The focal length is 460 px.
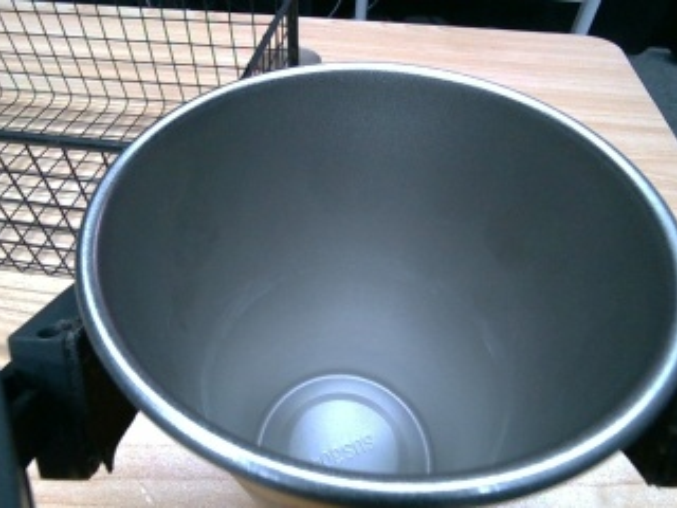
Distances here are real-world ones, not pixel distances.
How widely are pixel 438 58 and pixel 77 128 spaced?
257 millimetres

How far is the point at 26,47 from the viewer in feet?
1.149

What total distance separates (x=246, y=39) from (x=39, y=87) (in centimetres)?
15.7

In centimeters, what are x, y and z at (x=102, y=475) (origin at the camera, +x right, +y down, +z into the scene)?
(-7.7, 7.2, 14.5)

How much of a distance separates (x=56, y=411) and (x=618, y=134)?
1.042 ft

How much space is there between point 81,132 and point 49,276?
115mm

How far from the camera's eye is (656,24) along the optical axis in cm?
172.6

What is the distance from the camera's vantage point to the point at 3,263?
7.91 inches

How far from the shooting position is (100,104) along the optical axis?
0.959 ft

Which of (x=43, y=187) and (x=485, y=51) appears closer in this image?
(x=43, y=187)

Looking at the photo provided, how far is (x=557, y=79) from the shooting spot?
1.078 feet

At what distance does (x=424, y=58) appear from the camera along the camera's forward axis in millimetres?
348

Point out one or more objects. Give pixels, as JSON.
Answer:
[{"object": "shiny steel cup", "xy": [383, 286]}]

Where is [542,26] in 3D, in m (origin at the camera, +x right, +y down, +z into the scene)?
(0.813, -0.909, 1.873)

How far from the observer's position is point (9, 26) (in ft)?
1.243

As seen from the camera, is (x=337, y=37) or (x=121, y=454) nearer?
(x=121, y=454)

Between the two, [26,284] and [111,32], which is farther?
[111,32]

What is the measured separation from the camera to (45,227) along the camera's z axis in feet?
0.662
